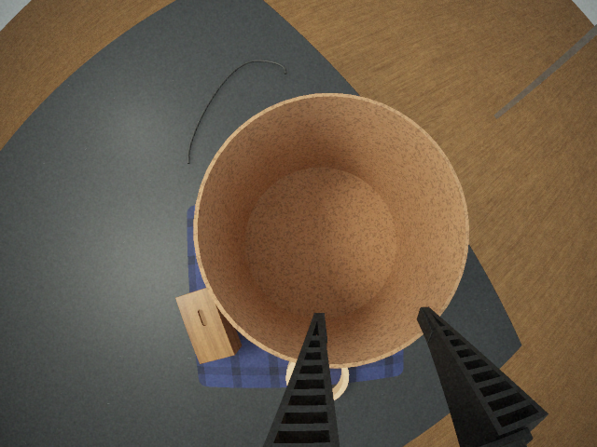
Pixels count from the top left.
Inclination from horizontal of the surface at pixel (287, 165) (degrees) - 89 deg
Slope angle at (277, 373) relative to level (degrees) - 0 deg
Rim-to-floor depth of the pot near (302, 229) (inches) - 7.9 in
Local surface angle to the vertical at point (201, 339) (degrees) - 90 deg
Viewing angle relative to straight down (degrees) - 8 deg
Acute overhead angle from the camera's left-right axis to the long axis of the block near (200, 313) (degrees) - 70 deg
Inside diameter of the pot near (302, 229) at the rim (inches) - 9.2 in
